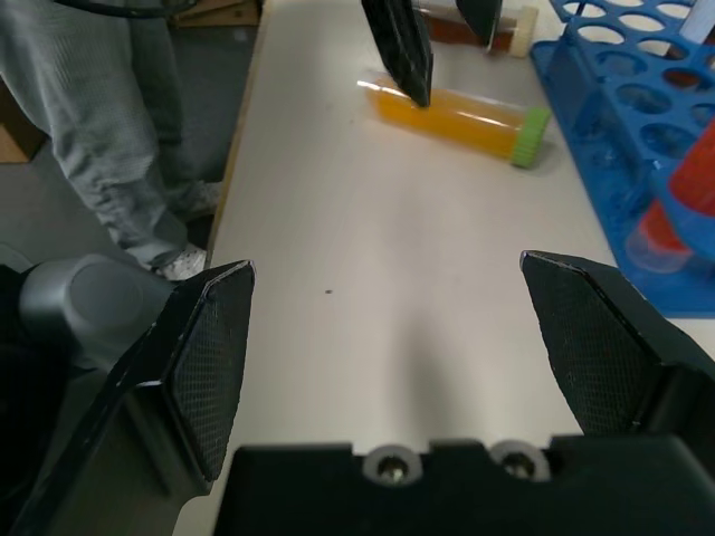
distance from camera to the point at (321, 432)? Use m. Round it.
0.17 m
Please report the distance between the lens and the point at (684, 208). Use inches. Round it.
7 in
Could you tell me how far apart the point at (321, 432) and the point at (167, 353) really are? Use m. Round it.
0.12 m
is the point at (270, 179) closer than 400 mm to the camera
yes
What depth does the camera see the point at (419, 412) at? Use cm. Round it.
18 cm
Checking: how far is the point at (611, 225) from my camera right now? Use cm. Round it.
23 cm
